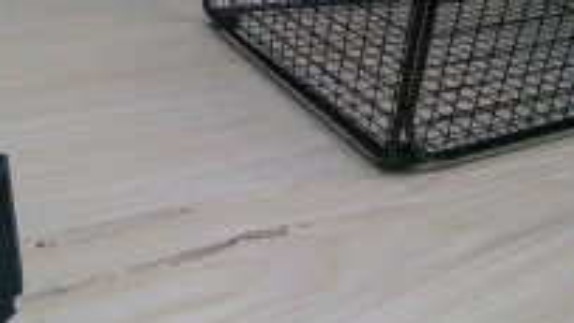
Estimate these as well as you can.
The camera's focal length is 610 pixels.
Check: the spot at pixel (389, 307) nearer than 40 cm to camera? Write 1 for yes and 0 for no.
1

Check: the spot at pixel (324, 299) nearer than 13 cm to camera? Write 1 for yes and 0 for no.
0

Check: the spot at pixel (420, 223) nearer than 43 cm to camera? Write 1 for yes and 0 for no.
1

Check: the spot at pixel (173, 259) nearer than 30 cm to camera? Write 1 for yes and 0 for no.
1

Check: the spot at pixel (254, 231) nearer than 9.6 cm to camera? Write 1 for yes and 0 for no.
0

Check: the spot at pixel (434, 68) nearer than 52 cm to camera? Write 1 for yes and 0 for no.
1

